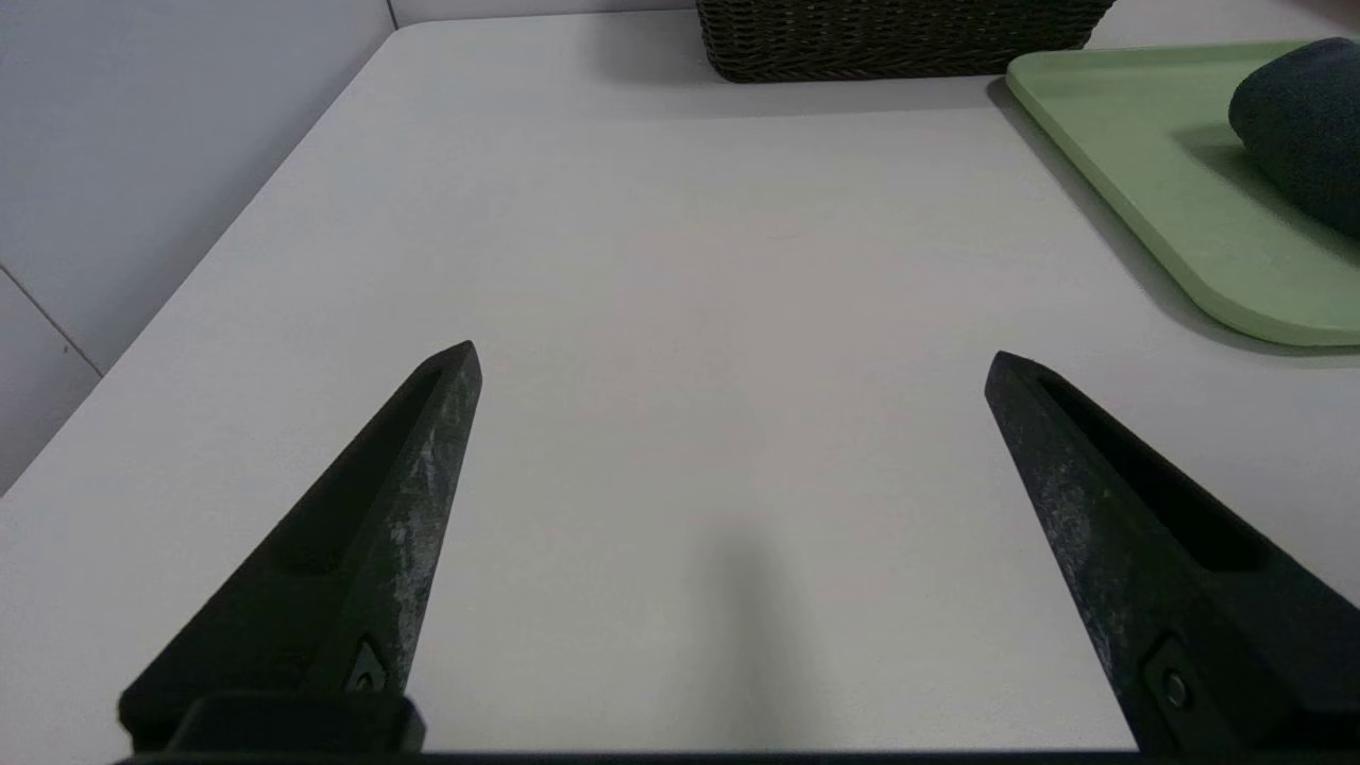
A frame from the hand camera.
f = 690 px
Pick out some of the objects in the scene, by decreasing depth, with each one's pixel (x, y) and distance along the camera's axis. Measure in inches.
- green tray: [1150, 129]; 14.5 in
- dark gray cloth: [1297, 116]; 12.0 in

